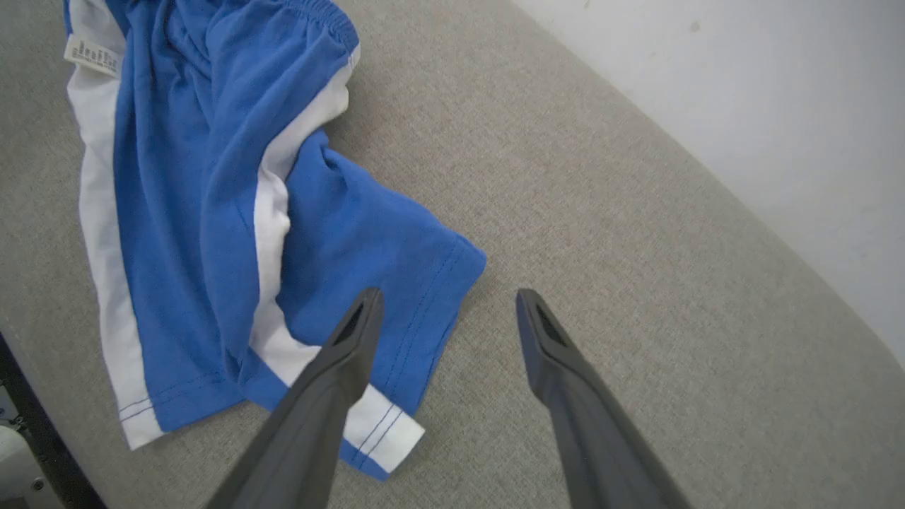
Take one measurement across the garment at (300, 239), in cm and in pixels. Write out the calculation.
True size ~ 20.6 cm
Endpoints: (85, 239), (465, 239)
Apparent size = 465 - 85 = 380 px
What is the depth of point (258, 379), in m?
0.165
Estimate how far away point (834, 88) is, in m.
0.311
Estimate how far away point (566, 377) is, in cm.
7.8
